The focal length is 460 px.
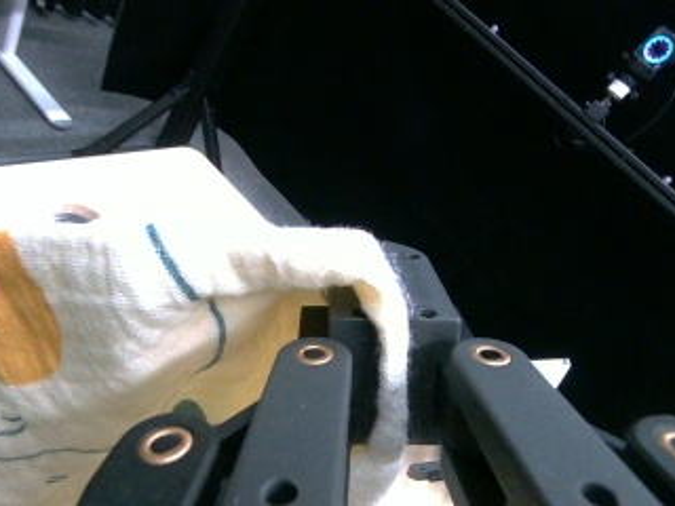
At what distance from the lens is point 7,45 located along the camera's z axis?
5.052 ft

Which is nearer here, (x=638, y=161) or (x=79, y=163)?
(x=79, y=163)

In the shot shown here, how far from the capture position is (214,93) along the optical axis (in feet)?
5.383

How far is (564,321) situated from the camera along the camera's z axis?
1239 mm

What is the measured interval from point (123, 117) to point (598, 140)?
5.365ft

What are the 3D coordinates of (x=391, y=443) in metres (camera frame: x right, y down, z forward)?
(0.010, 0.036, 0.086)

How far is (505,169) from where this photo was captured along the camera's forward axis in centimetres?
120.6

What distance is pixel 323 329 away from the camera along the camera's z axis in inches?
3.61

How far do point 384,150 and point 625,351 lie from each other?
843mm

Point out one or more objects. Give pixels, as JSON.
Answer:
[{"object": "cloth", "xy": [45, 338]}]

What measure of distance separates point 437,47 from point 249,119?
69.3 cm

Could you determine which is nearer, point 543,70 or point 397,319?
point 397,319

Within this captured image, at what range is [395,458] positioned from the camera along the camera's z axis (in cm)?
8.7

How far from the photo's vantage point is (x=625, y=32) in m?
1.007

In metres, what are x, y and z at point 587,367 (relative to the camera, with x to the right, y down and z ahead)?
(0.678, 0.312, 1.241)

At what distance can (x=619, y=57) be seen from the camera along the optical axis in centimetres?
102.6

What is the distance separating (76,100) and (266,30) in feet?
2.595

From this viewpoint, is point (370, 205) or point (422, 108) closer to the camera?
point (422, 108)
